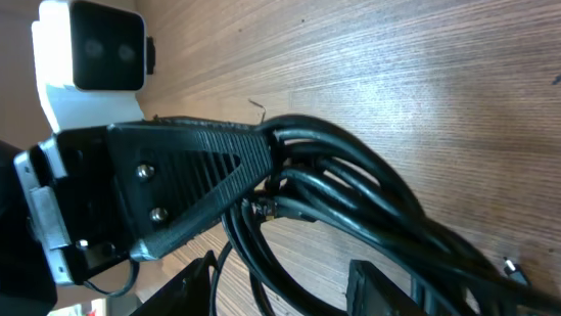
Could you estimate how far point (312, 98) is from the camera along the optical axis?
349mm

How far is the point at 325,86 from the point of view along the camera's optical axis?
332 millimetres

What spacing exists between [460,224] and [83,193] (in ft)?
0.773

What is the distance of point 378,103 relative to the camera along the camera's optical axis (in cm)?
28.5

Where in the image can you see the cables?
(370,191)

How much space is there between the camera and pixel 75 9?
5.83 inches

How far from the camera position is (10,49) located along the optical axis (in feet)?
2.250

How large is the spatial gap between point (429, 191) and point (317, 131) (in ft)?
0.550

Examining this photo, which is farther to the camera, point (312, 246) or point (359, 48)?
point (312, 246)

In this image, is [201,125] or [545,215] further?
[545,215]

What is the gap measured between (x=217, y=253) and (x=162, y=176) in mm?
407

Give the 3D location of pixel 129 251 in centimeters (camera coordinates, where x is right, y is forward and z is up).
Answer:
(-7.1, 15.6, -4.4)

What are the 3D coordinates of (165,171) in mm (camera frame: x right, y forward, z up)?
(-51, 146, -6)

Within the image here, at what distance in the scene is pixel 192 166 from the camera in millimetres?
142

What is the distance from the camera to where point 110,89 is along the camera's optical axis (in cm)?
17.0

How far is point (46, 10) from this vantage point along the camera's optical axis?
15.0 cm

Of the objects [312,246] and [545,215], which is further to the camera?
[312,246]

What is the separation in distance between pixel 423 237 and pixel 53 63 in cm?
17.6
